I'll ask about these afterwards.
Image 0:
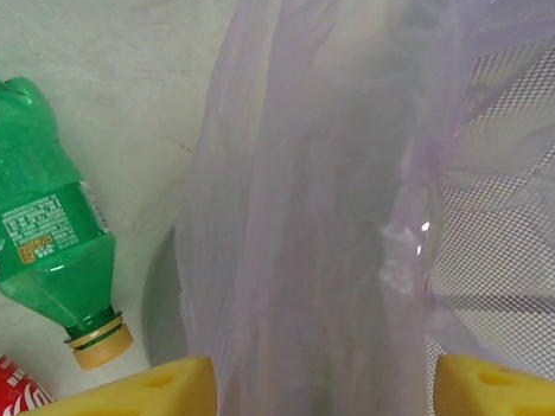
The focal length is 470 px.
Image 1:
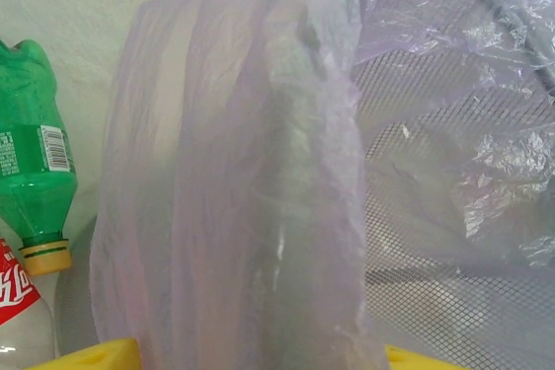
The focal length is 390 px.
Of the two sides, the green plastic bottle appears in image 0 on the left.
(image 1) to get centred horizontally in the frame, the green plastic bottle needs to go right.
